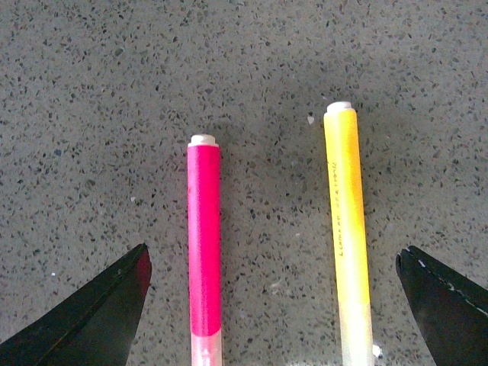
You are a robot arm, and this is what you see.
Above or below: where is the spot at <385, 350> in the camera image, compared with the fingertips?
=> Below.
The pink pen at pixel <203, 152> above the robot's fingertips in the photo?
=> Yes.
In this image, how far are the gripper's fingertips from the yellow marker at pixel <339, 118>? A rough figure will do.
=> 8 cm.
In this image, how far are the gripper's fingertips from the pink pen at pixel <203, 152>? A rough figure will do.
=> 6 cm.
